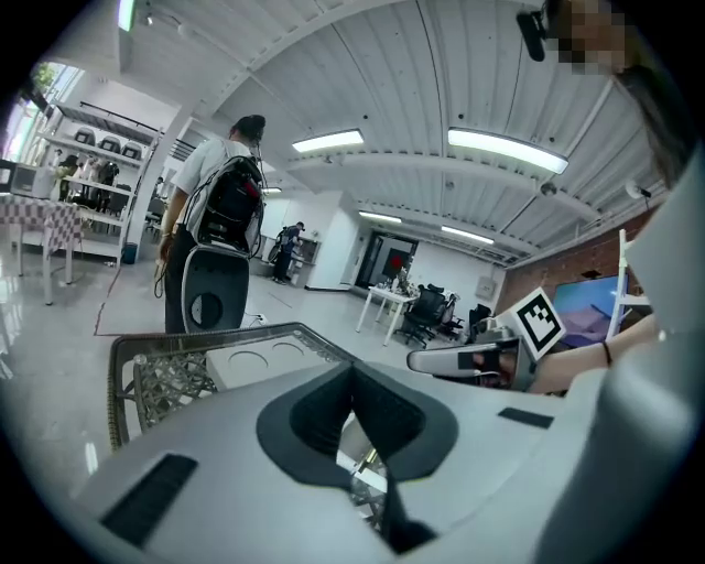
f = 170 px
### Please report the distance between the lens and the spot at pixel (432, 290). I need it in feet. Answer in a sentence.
Its depth is about 10.2 feet.

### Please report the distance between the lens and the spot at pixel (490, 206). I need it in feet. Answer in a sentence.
Its depth is about 7.7 feet.

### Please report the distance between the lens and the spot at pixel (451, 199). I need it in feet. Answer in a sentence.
Its depth is about 9.1 feet.

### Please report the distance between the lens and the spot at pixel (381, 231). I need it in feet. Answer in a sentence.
Its depth is about 16.0 feet.

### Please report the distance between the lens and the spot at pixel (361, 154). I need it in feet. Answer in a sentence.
Its depth is about 7.8 feet.

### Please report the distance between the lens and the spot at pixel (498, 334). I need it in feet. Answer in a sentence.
Its depth is about 0.5 feet.

